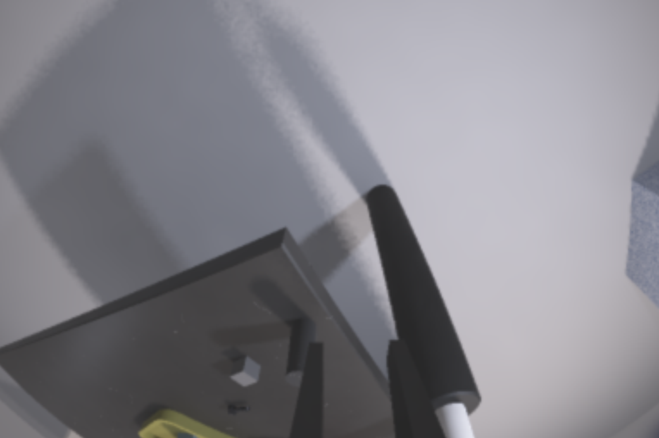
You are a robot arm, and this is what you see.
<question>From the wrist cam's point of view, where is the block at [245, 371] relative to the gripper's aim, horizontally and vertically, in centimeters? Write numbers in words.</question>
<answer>left nine centimetres / down eighteen centimetres</answer>
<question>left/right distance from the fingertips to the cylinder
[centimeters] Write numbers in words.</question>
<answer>left three centimetres</answer>
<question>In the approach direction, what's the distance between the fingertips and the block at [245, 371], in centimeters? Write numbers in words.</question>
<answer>eleven centimetres</answer>
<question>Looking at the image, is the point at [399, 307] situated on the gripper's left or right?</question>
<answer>right</answer>
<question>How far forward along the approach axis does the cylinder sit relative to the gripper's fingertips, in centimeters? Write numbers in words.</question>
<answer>ten centimetres</answer>
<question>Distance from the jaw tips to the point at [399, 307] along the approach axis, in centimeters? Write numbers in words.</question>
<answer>thirty centimetres</answer>
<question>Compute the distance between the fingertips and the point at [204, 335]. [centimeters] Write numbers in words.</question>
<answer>twenty-four centimetres</answer>
